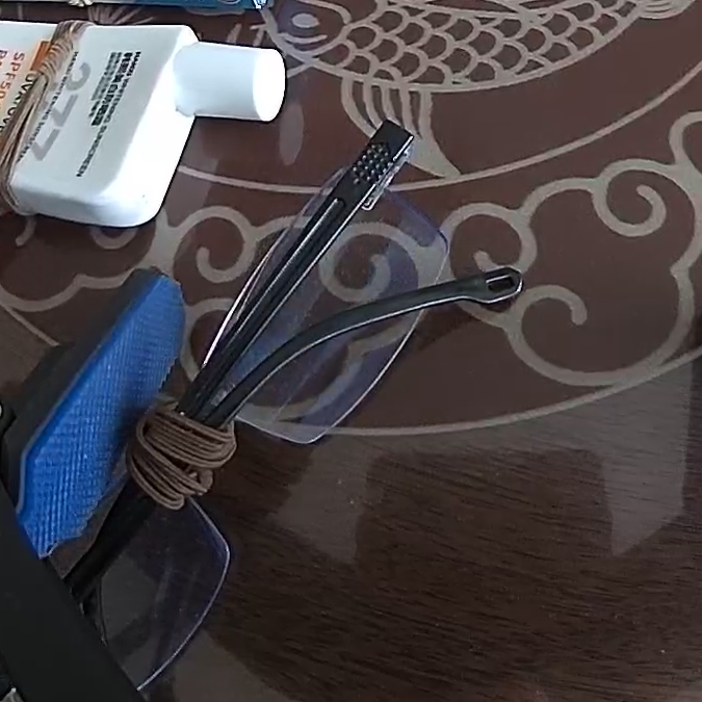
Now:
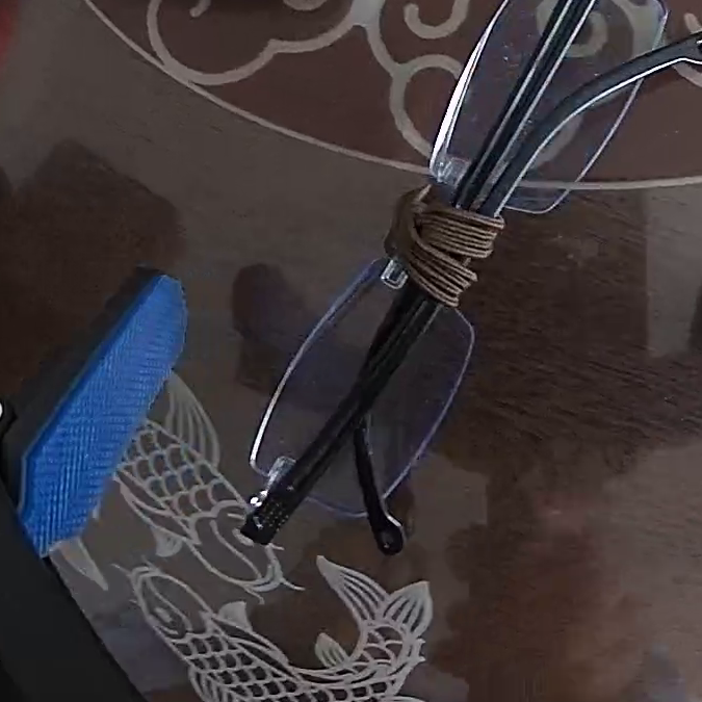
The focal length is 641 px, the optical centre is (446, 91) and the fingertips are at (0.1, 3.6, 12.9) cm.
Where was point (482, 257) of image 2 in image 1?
[211, 472]
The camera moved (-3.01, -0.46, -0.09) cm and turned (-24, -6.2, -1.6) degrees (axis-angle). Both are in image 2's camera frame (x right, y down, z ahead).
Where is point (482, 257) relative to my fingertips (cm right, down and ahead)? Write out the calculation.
In image 1: (211, 472)
Lens distortion: too large to triangulate
Depth by eye ≈ 10.8 cm
Right of the camera = (x - centre x) · depth / focal length = (482 - 446) · 10.8 / 641 = 0.6 cm
Down from the camera = (y - centre y) · depth / focal length = (257 - 91) · 10.8 / 641 = 2.8 cm
From the fingertips = (right, down, depth) - fingertips = (0.6, 2.8, 10.8) - (0.1, 3.6, 12.9) = (0.5, -0.8, -2.1) cm
Between the fingers? maybe
